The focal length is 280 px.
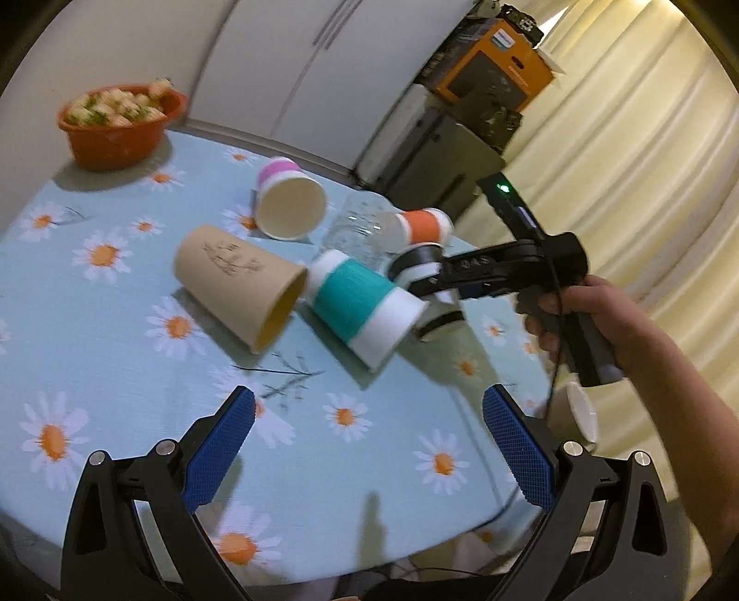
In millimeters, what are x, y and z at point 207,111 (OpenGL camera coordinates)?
(-844, 1022, -1026)

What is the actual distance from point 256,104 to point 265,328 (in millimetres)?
1459

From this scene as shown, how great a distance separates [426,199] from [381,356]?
1129mm

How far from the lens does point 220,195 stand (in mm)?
280

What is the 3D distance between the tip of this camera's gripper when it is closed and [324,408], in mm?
91

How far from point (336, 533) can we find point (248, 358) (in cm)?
14.0

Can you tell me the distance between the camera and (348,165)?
1.50 metres

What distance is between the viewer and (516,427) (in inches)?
3.24

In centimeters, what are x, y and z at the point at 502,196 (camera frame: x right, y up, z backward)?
(11.9, 10.2, -22.4)

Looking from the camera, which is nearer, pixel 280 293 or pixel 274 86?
pixel 280 293

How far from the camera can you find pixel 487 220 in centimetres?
117.3

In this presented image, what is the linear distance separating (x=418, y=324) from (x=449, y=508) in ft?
0.61

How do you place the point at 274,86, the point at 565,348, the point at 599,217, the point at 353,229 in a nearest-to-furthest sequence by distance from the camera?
the point at 565,348 < the point at 353,229 < the point at 599,217 < the point at 274,86

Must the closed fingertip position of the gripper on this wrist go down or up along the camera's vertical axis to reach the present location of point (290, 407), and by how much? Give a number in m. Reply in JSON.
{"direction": "down", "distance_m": 0.035}

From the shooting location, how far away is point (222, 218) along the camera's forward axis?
10.32 inches

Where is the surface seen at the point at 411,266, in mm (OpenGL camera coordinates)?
(43, 45, -298)

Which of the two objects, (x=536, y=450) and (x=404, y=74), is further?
(x=404, y=74)

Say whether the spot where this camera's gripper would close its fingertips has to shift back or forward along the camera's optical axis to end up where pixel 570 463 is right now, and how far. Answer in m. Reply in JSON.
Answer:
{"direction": "back", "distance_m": 0.072}

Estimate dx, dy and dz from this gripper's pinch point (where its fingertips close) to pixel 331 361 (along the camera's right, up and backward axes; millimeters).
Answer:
(-32, -9, -105)

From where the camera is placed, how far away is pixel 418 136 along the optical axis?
1099 millimetres

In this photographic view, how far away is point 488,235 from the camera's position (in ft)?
3.84

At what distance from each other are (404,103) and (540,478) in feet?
5.24

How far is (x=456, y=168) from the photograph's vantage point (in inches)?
42.14

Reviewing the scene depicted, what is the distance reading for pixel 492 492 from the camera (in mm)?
230

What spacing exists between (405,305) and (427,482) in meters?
0.15

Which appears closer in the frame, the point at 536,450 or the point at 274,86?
the point at 536,450

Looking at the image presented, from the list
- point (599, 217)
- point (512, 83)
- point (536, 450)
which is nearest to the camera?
point (536, 450)
